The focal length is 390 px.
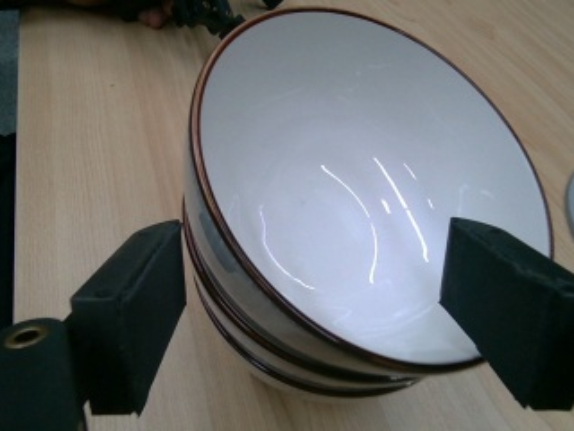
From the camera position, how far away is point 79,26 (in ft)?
1.10

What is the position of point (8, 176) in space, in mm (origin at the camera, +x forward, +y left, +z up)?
(286, 208, 29)

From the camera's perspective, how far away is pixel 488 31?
1.268 ft

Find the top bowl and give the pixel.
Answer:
[350,180]

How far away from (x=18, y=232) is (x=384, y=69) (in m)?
0.21

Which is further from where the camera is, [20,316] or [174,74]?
[174,74]

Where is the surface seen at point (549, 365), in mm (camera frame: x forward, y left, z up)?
(66, -45, -25)

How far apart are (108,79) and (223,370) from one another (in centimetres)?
23.6

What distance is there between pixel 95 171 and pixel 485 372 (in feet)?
0.83

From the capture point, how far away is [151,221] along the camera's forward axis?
0.756 ft

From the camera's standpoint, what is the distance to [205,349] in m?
0.19

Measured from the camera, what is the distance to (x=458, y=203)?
148 mm

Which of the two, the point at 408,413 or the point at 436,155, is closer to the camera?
the point at 436,155

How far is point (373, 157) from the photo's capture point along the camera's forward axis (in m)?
0.16

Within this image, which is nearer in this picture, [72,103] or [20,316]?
[20,316]

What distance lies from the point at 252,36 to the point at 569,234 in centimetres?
24.1

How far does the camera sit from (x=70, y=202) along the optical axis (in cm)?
23.3

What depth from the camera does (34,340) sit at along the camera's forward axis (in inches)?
2.36
